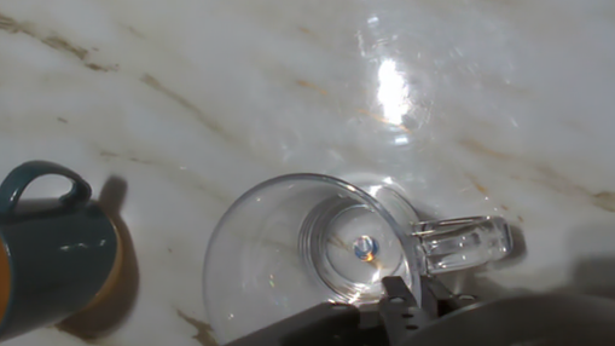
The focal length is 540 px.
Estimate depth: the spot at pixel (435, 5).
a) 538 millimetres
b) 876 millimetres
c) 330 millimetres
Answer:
c
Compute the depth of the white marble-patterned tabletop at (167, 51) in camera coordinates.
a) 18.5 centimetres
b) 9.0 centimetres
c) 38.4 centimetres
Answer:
c
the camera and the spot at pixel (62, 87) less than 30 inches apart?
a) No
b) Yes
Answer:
b
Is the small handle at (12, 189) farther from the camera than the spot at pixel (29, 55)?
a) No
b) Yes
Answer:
a
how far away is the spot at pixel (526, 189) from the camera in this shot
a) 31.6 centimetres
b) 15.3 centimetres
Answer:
a
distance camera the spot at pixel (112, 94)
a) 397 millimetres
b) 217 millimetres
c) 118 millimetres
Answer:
a
